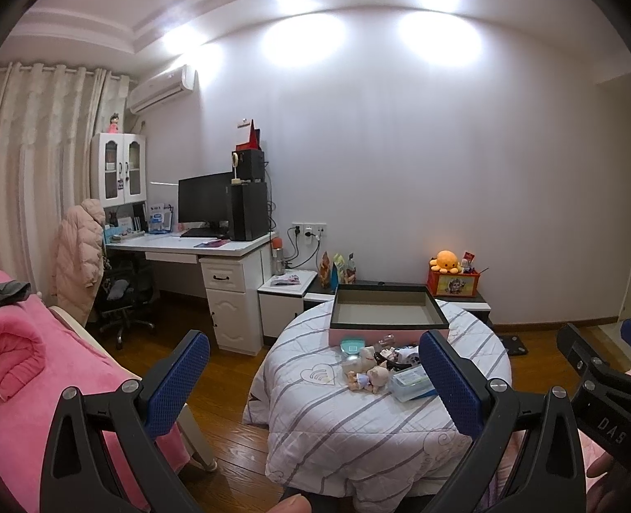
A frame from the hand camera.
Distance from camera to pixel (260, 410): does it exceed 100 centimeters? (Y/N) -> N
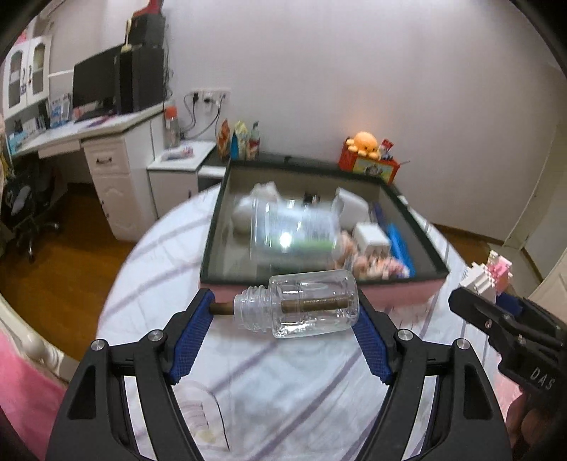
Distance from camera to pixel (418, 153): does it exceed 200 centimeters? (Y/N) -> N
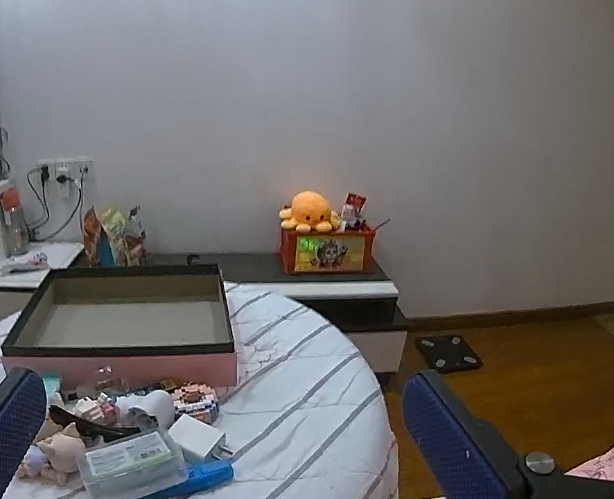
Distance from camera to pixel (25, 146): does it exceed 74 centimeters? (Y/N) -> Y
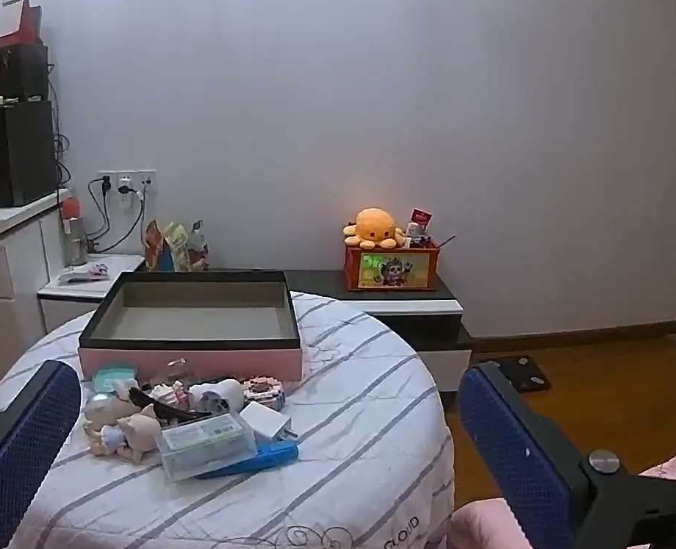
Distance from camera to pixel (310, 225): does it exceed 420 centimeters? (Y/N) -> N
